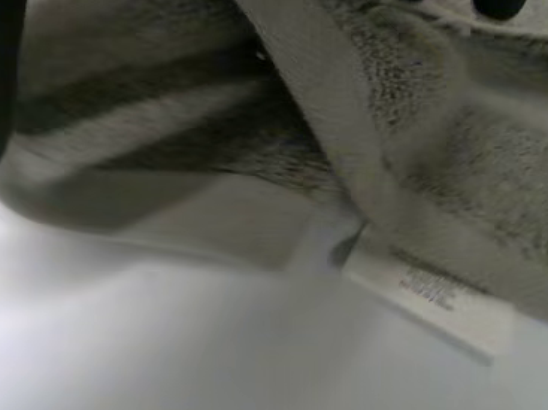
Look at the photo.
the white label at <427, 294> to the cloth at <494, 152> straight line ... 4 cm.
camera depth of point <480, 370> ... 16 cm.
the cloth at <494, 152> distance to camera ... 17 cm.
